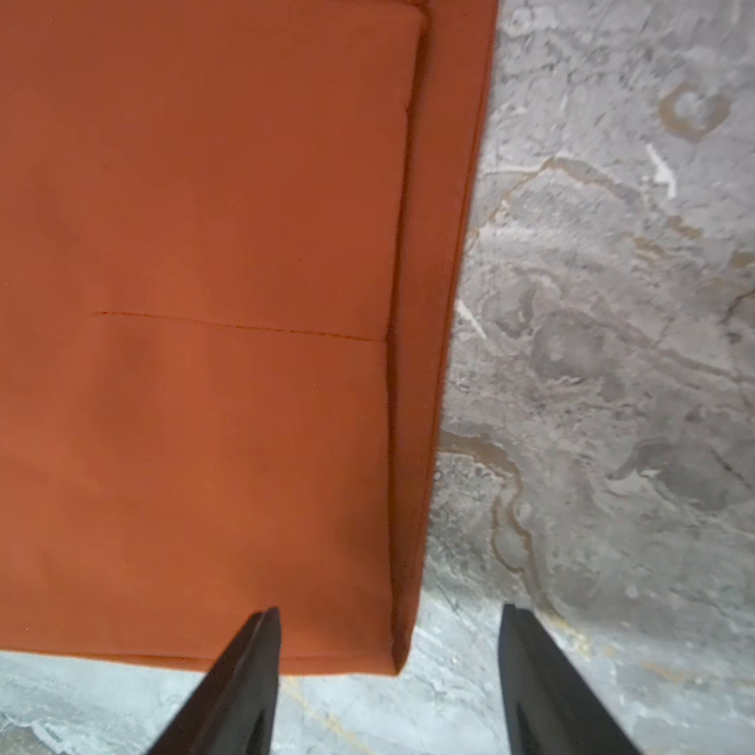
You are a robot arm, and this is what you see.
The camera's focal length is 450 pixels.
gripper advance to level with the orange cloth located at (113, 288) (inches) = 2.2
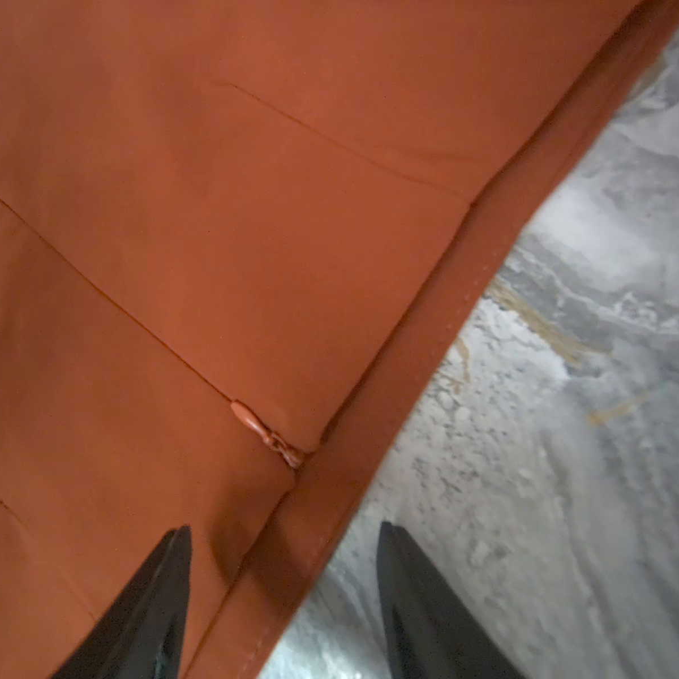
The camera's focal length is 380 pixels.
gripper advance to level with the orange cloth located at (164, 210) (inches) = 2.9
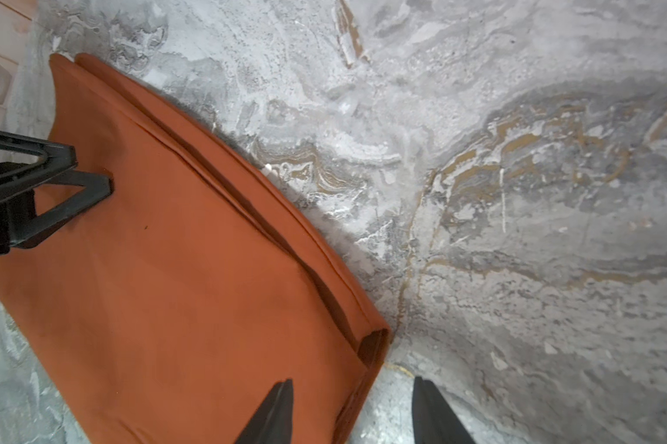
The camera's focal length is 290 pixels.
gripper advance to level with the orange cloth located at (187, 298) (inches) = 3.7
